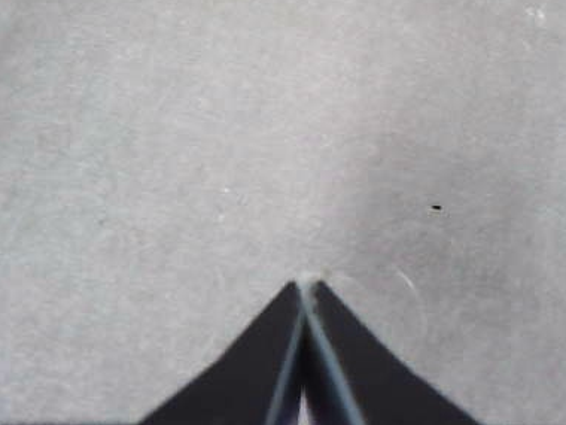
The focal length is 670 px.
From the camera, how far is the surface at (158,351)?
Approximately 31.1 centimetres
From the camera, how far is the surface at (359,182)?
Approximately 35.4 centimetres
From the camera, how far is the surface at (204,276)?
Approximately 32.5 centimetres
